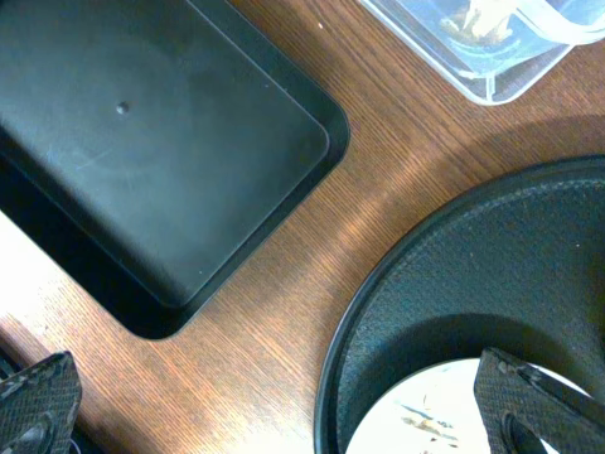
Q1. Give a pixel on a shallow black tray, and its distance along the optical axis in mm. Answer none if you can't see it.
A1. (129, 139), 276 mm

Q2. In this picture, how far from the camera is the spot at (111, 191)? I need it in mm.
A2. 280

